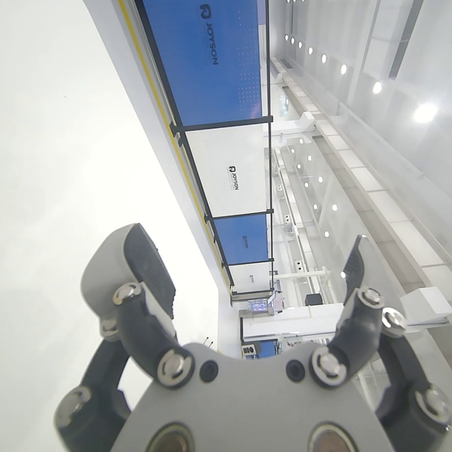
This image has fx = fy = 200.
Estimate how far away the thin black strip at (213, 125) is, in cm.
170.1
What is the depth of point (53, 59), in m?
0.22
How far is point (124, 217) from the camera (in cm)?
32.7
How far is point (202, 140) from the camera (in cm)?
177.1
